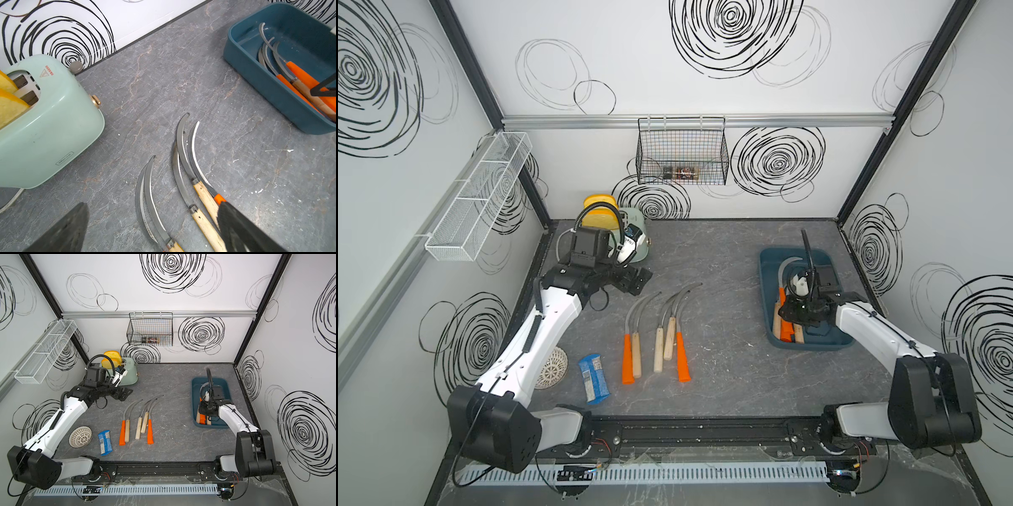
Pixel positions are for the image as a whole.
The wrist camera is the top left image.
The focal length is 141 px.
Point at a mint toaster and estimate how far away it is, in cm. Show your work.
Location: (39, 131)
Edge pixels: (3, 187), (69, 70)
Size in the image = √((69 − 3)² + (187 − 70)²) = 134 px
Actual size ≈ 22.6 cm
Distance from the camera = focal length × actual size ÷ size in the image = 141 × 22.6 ÷ 134 = 23.8 cm
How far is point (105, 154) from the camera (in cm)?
34.6
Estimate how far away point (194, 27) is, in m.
0.502
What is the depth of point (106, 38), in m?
0.457
